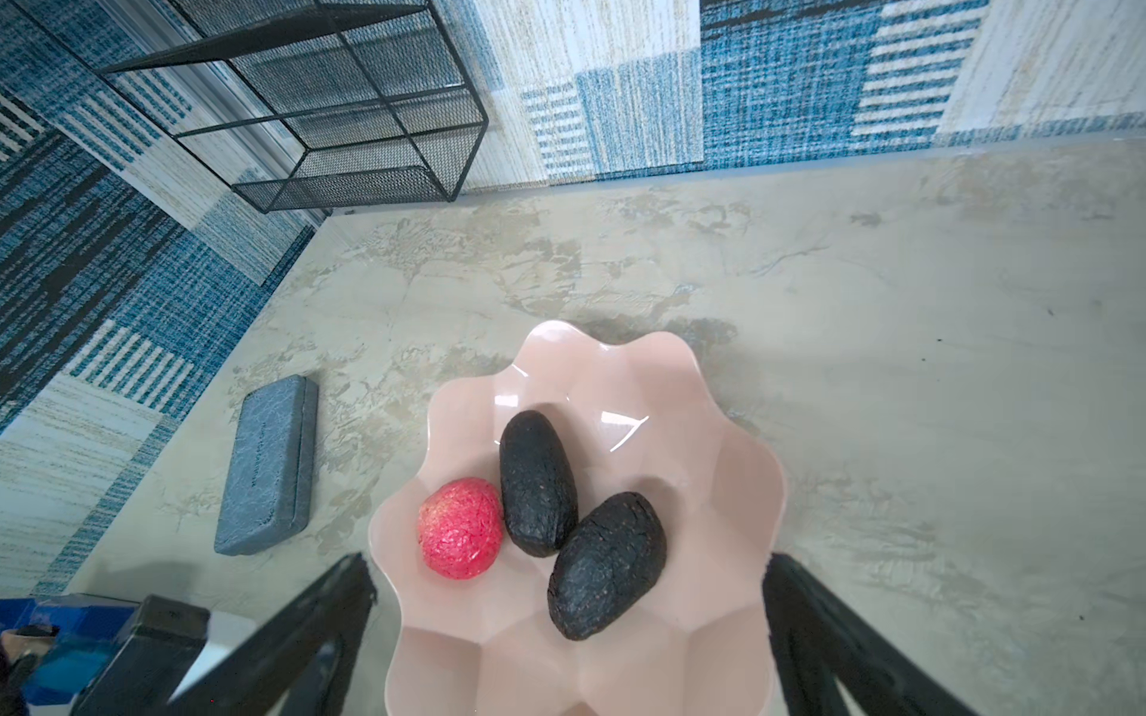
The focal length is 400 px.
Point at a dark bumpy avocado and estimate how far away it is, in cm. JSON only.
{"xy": [615, 553], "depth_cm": 22.5}
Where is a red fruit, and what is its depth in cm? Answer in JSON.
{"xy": [459, 515], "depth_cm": 24.9}
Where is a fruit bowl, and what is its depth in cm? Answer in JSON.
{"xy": [483, 654], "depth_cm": 24.5}
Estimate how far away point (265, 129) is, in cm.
58.8
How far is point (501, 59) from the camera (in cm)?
43.7
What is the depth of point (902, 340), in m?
0.288
